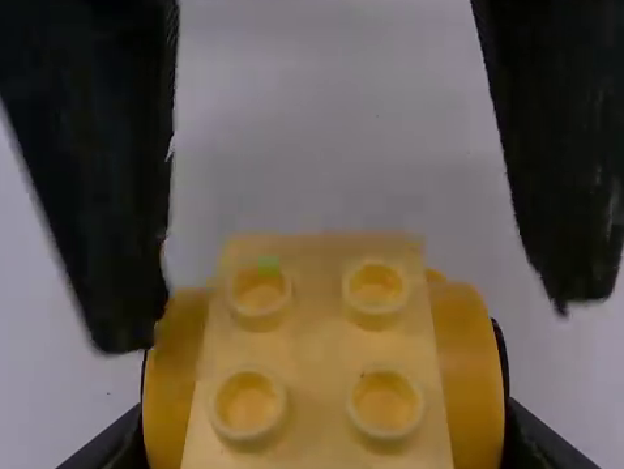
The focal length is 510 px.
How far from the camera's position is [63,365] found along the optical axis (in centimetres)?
11.7

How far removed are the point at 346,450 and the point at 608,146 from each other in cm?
5.0

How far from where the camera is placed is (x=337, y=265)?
0.081m

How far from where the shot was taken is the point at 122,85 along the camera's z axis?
7.1 centimetres

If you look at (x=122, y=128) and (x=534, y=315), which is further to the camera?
(x=534, y=315)

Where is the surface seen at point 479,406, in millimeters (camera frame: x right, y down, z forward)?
(25, 26, 76)

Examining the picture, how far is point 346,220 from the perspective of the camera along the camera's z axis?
142 mm

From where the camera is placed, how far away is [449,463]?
62 millimetres

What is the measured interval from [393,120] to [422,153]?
0.064ft

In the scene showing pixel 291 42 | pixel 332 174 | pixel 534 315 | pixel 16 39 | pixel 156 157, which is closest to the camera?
pixel 16 39

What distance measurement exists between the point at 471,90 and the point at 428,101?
17 millimetres

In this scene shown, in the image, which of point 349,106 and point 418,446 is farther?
point 349,106

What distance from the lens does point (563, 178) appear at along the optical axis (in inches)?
2.68

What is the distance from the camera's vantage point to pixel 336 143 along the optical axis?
0.167 metres

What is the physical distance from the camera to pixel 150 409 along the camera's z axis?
80mm

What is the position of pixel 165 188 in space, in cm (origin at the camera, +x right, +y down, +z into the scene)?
(-2.6, -0.8, 9.1)

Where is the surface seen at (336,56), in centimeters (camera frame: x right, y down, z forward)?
(1.0, -7.1, 20.5)

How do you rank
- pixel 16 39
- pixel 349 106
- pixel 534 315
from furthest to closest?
pixel 349 106, pixel 534 315, pixel 16 39

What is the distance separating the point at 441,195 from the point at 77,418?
10.8 cm

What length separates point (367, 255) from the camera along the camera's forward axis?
82mm

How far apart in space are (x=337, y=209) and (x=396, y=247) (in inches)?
2.48

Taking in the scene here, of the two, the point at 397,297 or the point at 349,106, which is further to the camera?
the point at 349,106

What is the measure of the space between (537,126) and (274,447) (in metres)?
0.056
